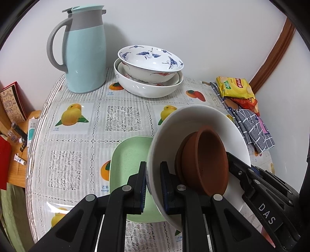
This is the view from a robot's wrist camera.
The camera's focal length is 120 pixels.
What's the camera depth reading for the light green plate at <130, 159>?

20.5 centimetres

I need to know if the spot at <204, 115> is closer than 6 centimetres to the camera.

no

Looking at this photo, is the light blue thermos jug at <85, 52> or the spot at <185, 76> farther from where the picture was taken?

the spot at <185, 76>

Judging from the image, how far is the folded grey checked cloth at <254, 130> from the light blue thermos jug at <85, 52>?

54.2 centimetres

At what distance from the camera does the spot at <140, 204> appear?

6.6 centimetres

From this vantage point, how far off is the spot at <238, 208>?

8.2 centimetres

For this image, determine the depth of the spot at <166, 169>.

9.7 centimetres

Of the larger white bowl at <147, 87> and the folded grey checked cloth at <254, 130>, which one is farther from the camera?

the folded grey checked cloth

